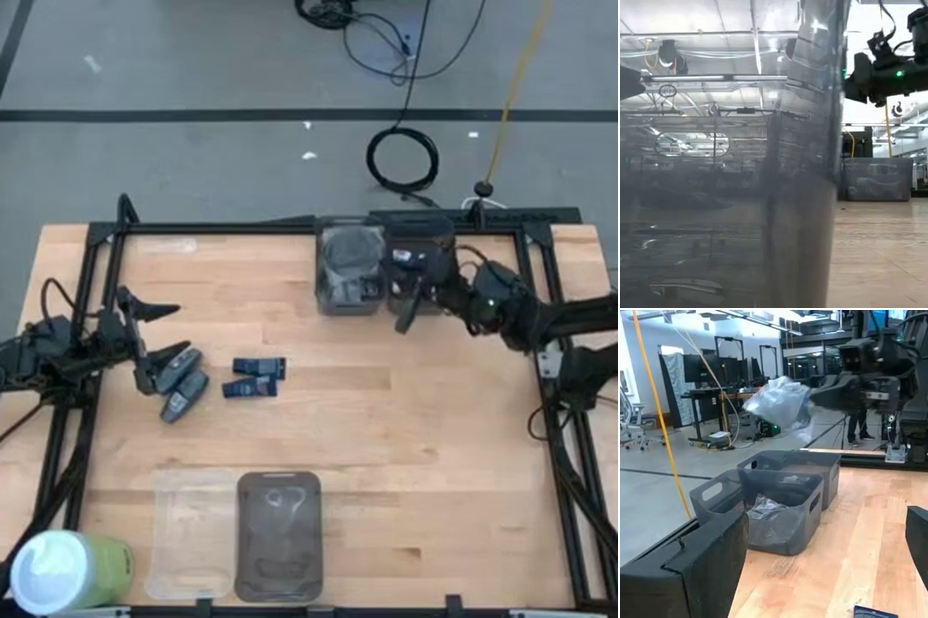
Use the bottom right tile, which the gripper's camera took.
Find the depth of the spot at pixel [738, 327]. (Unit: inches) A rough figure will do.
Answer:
Approximately 205 in.
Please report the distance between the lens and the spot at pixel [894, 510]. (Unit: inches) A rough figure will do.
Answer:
Approximately 20 in.
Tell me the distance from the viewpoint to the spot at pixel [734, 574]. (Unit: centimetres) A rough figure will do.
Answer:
Approximately 9 cm.
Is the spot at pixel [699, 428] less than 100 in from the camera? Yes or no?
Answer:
No.
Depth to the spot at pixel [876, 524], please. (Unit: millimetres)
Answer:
Approximately 464 mm.
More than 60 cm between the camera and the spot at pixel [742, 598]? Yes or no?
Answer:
No.
